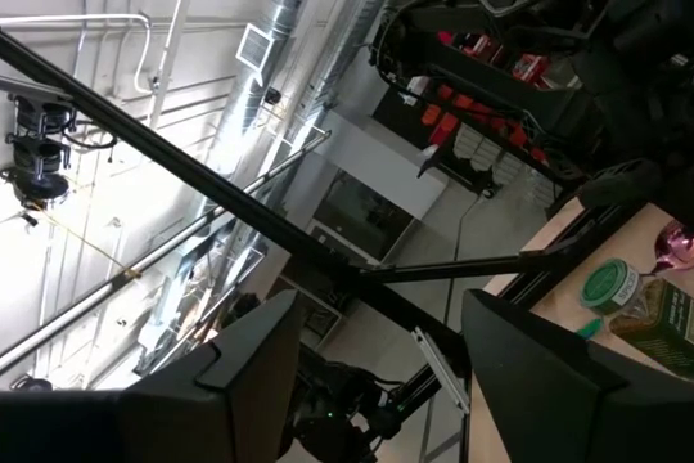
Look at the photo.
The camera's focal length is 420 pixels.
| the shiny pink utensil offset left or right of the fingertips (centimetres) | 31.7 right |
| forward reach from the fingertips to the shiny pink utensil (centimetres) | 26.5 |
